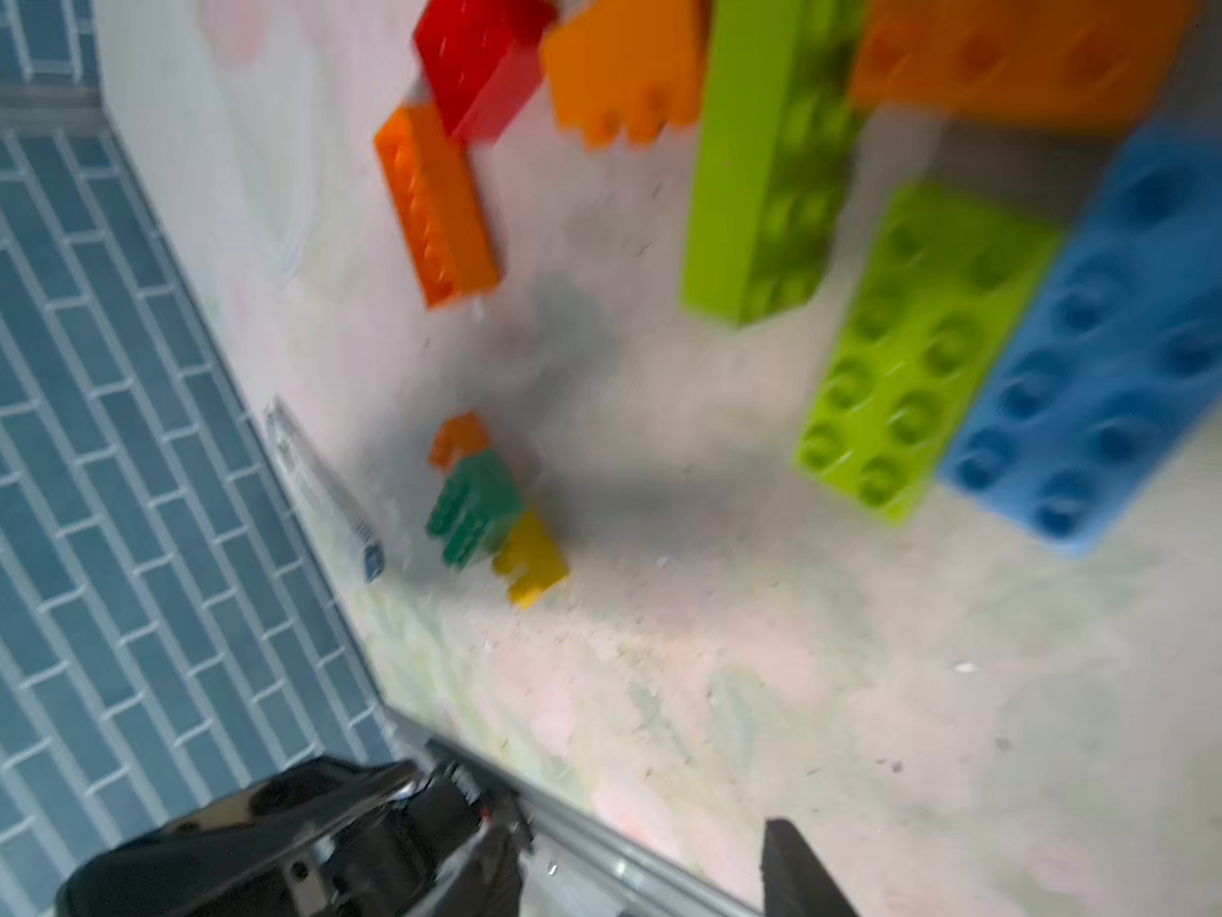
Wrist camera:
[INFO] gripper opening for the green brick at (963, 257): 30 millimetres.
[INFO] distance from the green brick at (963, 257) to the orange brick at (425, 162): 195 millimetres.
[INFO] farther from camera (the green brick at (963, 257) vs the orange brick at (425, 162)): The orange brick.
